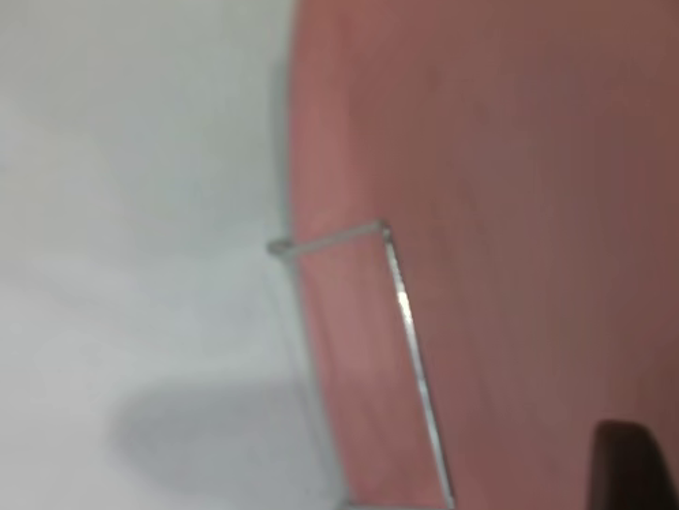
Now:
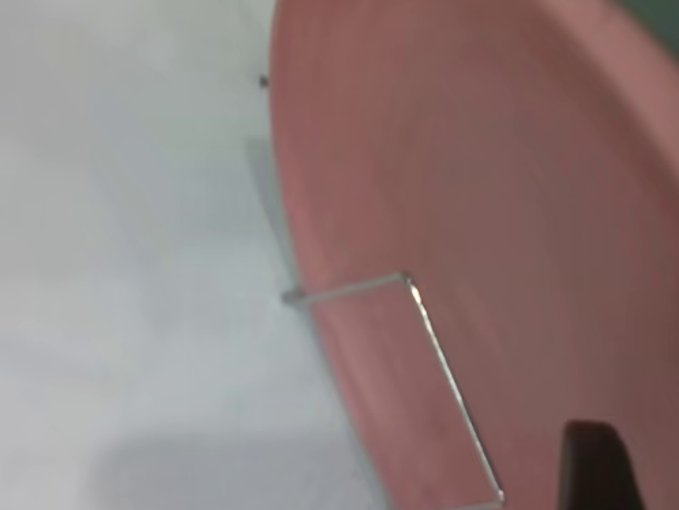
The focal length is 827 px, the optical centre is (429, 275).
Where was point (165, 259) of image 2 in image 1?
[176, 238]
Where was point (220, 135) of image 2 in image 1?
[248, 106]
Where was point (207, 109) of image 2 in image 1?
[237, 76]
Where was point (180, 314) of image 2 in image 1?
[188, 300]
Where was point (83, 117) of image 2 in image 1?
[101, 74]
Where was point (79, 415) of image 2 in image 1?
[67, 401]
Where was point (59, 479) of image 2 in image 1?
[39, 470]
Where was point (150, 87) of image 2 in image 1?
[177, 47]
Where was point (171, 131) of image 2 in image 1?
[195, 97]
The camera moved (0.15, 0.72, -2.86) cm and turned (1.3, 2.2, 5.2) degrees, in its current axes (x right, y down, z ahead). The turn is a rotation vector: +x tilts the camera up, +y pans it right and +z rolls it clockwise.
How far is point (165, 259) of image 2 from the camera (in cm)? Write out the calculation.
Match in image 1: (176, 238)
Lens distortion: small
Corrected for the turn = (176, 238) rotated by (-1.3, -2.2, -5.2) degrees = (140, 281)
Shift in x = 140 - 165 = -25 px
Pixels from centre = 140 - 429 = -289 px
Depth = (focal length * move right - pixels from centre * move ahead) / shift = (827 * 0.15 - (-289) * (-2.86)) / (-25) = (124.05 - 826.54) / (-25) = -702.49 / (-25) = 28.1 cm
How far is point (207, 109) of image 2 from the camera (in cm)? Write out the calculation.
Match in image 1: (237, 76)
Lens distortion: small
Corrected for the turn = (237, 76) rotated by (-1.3, -2.2, -5.2) degrees = (188, 114)
Shift in x = 188 - 207 = -19 px
Pixels from centre = 188 - 429 = -241 px
Depth = (focal length * move right - pixels from centre * move ahead) / shift = (827 * 0.15 - (-241) * (-2.86)) / (-19) = (124.05 - 689.26) / (-19) = -565.21 / (-19) = 29.7 cm
